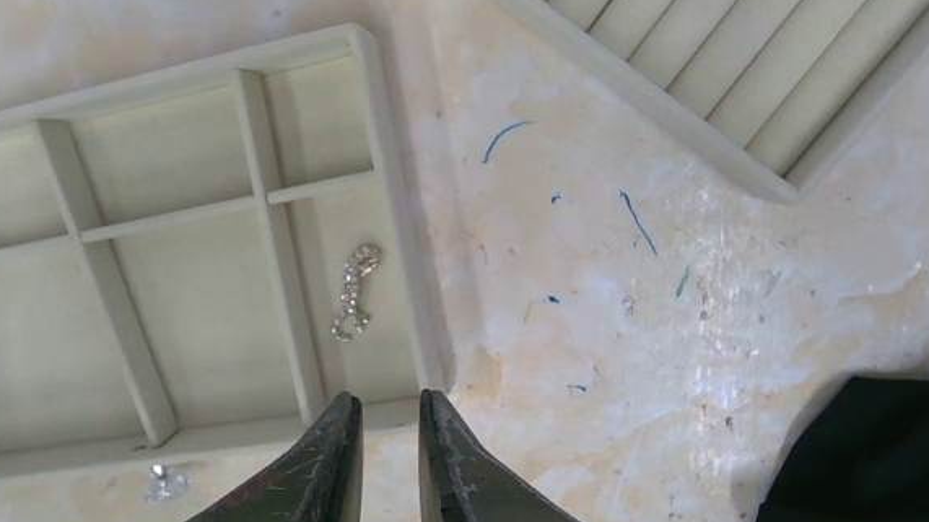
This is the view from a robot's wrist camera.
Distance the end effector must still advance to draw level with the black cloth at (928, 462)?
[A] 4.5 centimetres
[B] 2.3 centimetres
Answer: B
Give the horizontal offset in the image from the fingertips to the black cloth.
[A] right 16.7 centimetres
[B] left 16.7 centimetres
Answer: A
